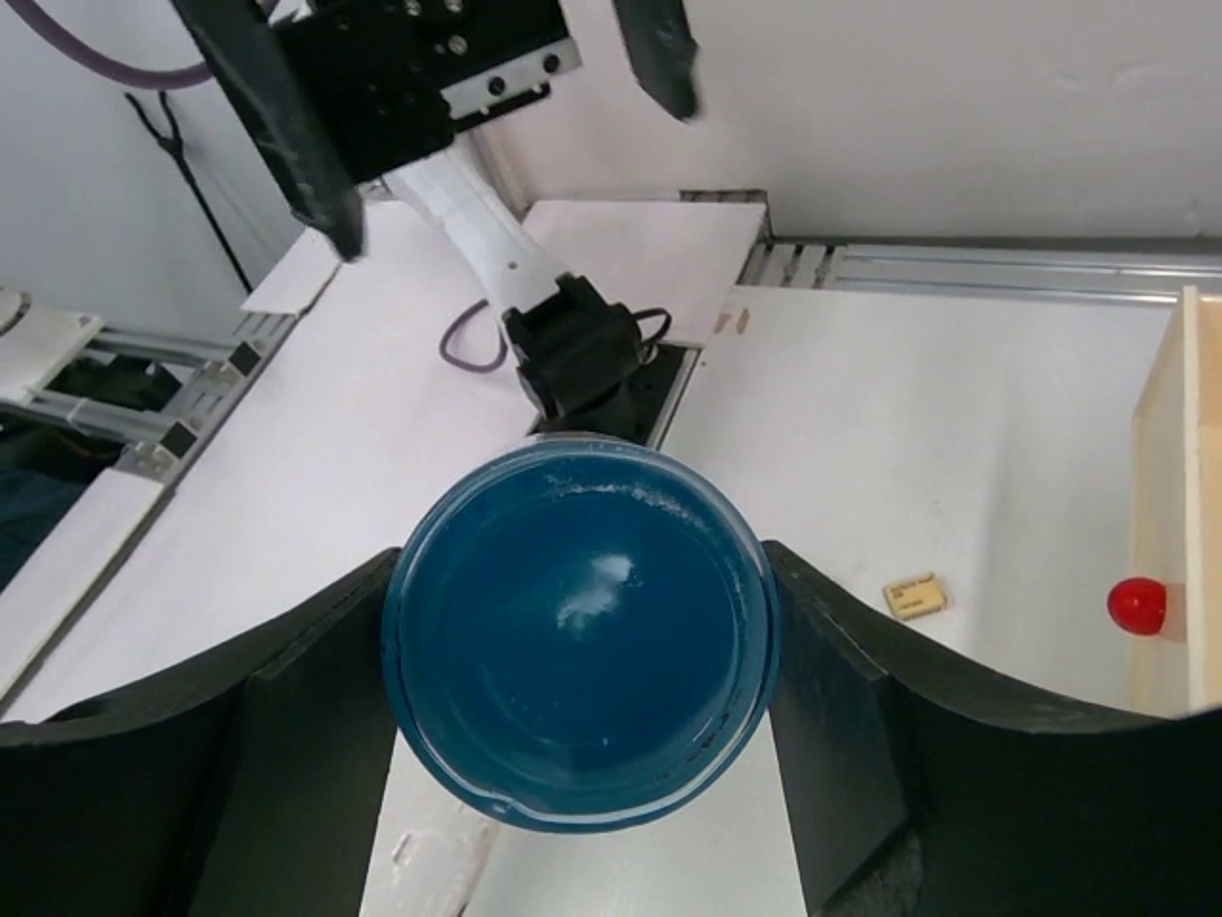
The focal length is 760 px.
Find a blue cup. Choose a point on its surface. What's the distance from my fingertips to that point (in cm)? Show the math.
Where the fingertips would meet: pixel (588, 562), depth ≈ 14.9 cm
Blue cup: pixel (583, 612), depth ≈ 12.2 cm
Forward = object depth − fingertip depth = 12.2 − 14.9 = -2.7 cm
Right of the fingertips ≈ 0.0 cm
Down from the fingertips ≈ 0.5 cm
Straight-line distance = √(forward² + right² + down²) = √((-2.7)² + 0.0² + 0.5²) = 2.7 cm
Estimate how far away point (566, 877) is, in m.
0.439
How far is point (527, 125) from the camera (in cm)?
79.3
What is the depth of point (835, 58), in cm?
62.5
